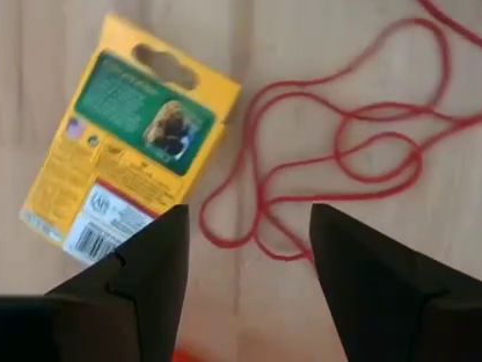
the green-labelled packet at (131, 140) measured width ... 7.1 centimeters
